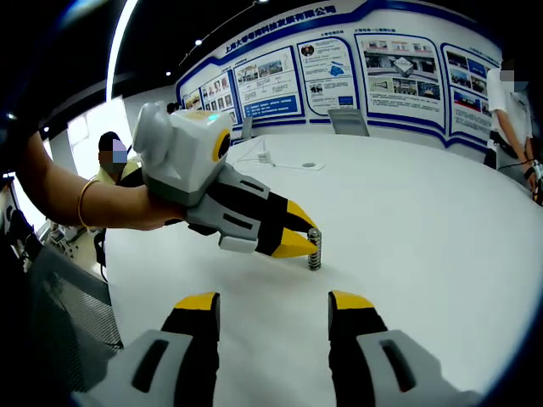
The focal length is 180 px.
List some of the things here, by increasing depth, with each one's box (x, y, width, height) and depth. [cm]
1. white power adapter: [258, 150, 14, 14]; 59.4 cm
2. gray office chair: [328, 109, 42, 28]; 130.8 cm
3. blue white poster board: [297, 37, 61, 79]; 167.2 cm
4. blue white poster board: [234, 47, 70, 72]; 216.7 cm
5. gray office chair: [241, 116, 12, 24]; 263.7 cm
6. blue white poster board: [200, 70, 41, 55]; 280.6 cm
7. blue white poster board: [183, 88, 20, 22]; 337.1 cm

